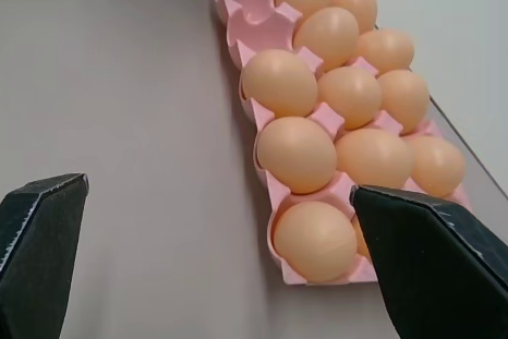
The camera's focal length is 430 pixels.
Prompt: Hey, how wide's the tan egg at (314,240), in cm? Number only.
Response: 4.0

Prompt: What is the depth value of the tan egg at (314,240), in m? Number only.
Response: 0.201

